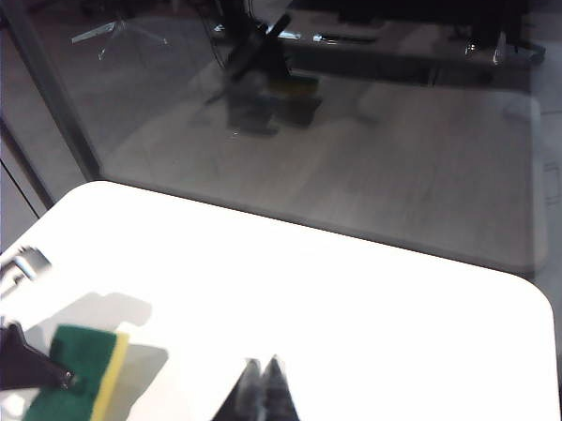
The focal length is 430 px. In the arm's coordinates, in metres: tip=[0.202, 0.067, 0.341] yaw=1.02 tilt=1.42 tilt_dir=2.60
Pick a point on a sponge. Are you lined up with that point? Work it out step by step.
Sponge: pixel (85, 375)
Spot straight below the gripper: below the picture
Offset right in the picture ≈ -0.221 m
Offset up in the picture ≈ 0.151 m
Picture right, in the arm's axes = (cos(yaw), sin(yaw)) = (cos(1.02), sin(1.02)) = (0.523, 0.852)
Picture up, in the arm's axes = (-sin(yaw), cos(yaw)) = (-0.852, 0.523)
Move = offset right · picture right + offset up · picture up = -0.221 · (0.523, 0.852) + 0.151 · (-0.852, 0.523) = (-0.244, -0.109) m
Goal = tip + move = (0.202, 0.067) + (-0.244, -0.109) = (-0.042, -0.042) m
Length of the move = √((-0.244)² + (-0.109)²) = 0.267 m
Lined up (within 0.02 m)? 0.267 ≥ 0.02, so no
